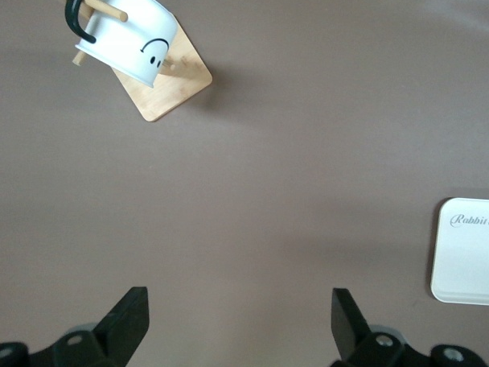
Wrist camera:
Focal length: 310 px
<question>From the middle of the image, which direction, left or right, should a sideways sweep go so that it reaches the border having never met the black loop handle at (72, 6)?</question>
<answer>right</answer>
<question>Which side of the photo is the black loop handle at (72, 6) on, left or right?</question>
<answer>left</answer>
